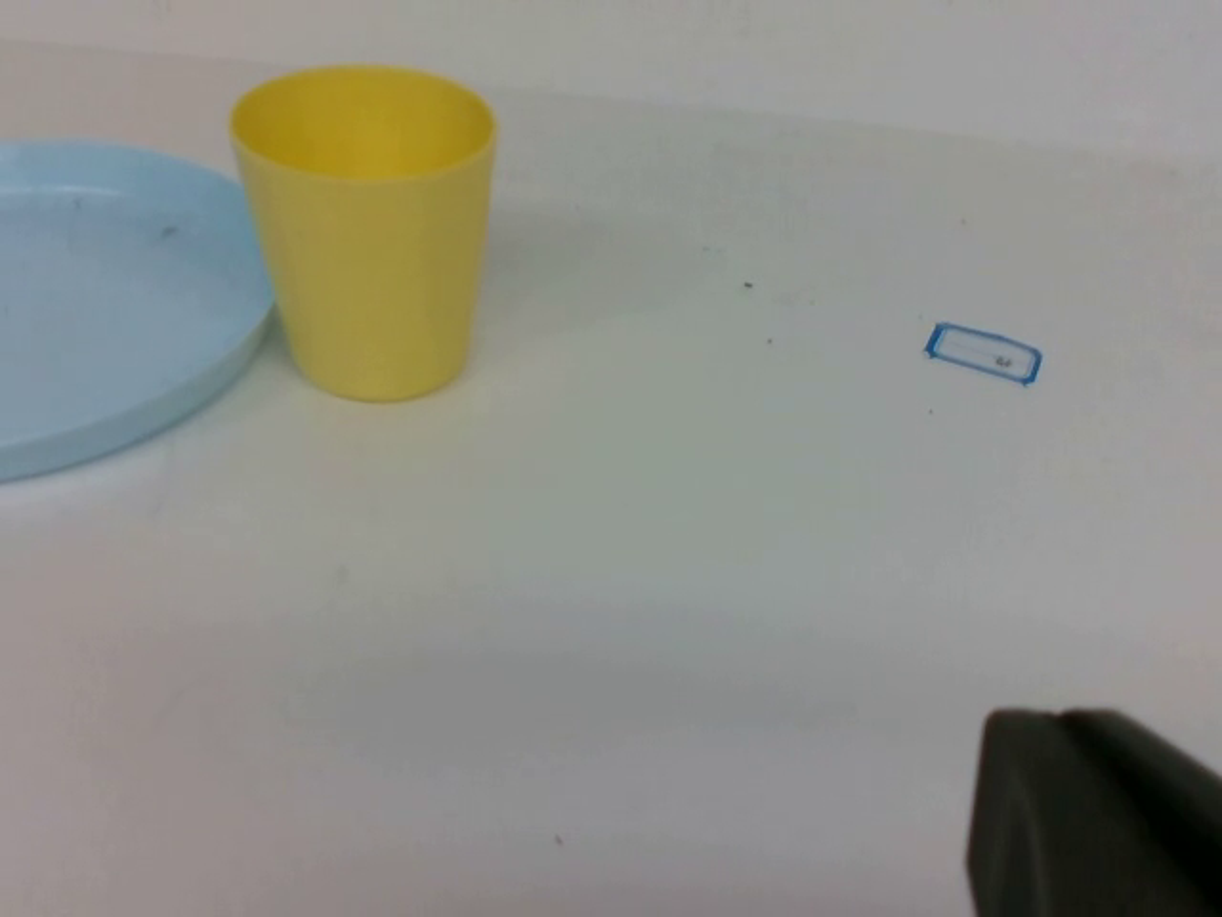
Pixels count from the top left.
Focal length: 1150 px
Input: Facing the same way as the lens, would the cup be off to your right or left?
Output: left
Input: To centre the cup in a zoomed-in view, which direction should the image itself be dragged, left or right?
Output: right
Input: Say the plate at pixel [96, 308] is blown leftward. Does it drift toward the edge or the middle of the image?
Output: the edge
